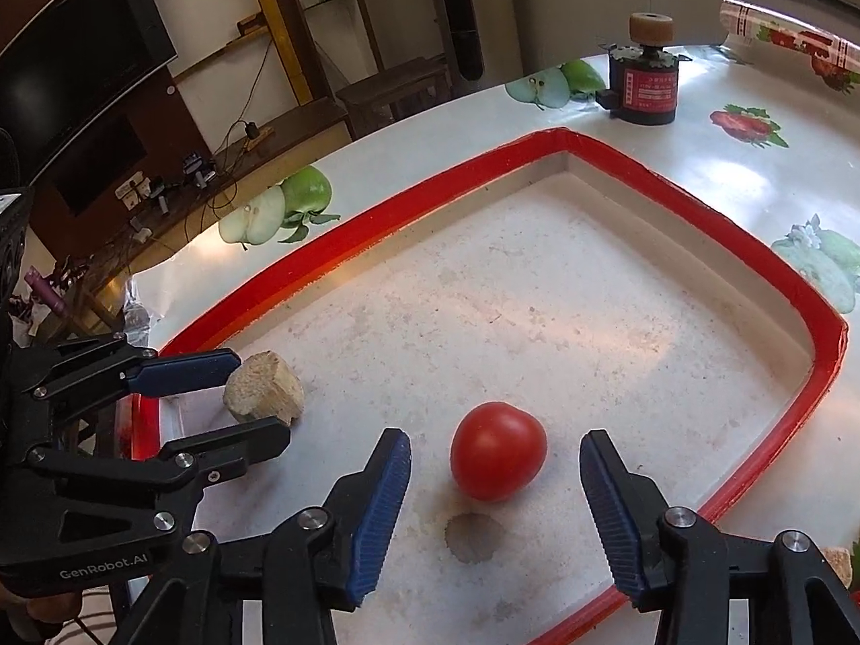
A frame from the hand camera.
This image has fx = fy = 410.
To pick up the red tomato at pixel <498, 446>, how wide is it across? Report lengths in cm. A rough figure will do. About 3 centimetres, judging by the image.
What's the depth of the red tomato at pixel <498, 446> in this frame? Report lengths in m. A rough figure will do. Estimated at 0.13 metres.
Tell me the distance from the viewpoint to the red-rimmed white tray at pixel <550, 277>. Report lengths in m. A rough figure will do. It's 0.20 metres away.
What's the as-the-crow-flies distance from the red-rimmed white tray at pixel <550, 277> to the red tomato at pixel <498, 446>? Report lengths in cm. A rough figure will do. Around 10 centimetres.
